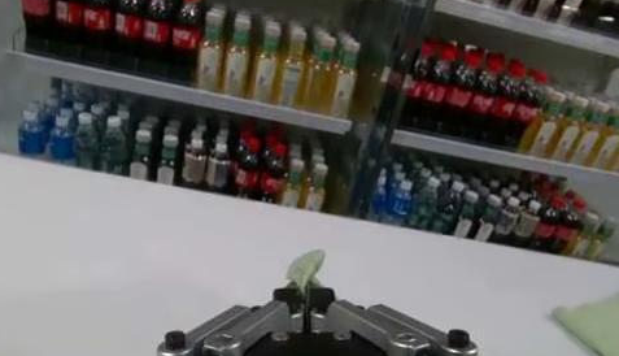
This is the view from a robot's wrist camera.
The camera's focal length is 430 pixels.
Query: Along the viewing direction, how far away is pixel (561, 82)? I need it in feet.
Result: 5.3
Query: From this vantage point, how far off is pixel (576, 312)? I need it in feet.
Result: 1.4
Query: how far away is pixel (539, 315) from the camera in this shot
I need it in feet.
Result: 1.4
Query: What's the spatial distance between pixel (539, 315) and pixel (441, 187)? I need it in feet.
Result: 3.2
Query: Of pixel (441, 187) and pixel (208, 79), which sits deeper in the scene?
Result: pixel (441, 187)
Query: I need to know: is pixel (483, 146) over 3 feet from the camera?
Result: yes
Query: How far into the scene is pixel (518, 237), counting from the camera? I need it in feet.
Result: 4.6
